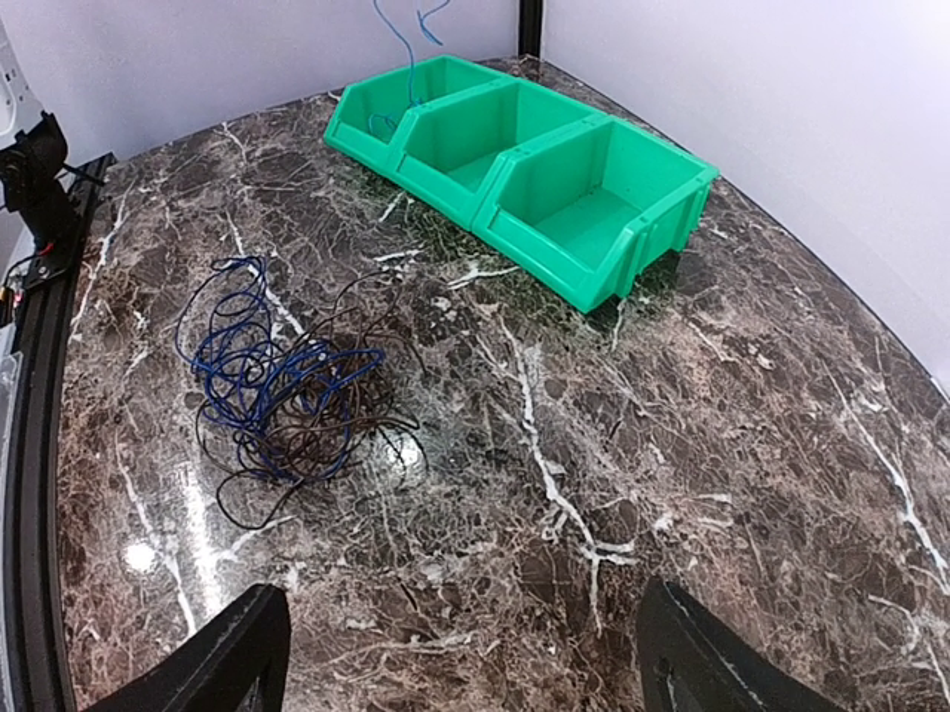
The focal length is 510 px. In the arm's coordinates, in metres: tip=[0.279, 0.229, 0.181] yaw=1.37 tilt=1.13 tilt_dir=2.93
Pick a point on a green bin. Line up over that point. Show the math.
Green bin: at (624, 238)
Going straight down, the gripper lands at: (459, 669)
Gap right in the picture ≈ 0.110 m
Gap up in the picture ≈ 0.247 m
Picture right, in the arm's axes = (cos(yaw), sin(yaw)) = (cos(1.37), sin(1.37)) = (0.199, 0.980)
Picture up, in the arm's axes = (-sin(yaw), cos(yaw)) = (-0.980, 0.199)
Move = gap right × picture right + gap up × picture up = 0.110 × (0.199, 0.980) + 0.247 × (-0.980, 0.199) = (-0.220, 0.157) m
New position = tip + move = (0.279, 0.229) + (-0.220, 0.157) = (0.059, 0.386) m
Distance to move = √((-0.220)² + 0.157²) = 0.270 m
Lined up before moving (within 0.02 m)? 0.270 ≥ 0.02, so no
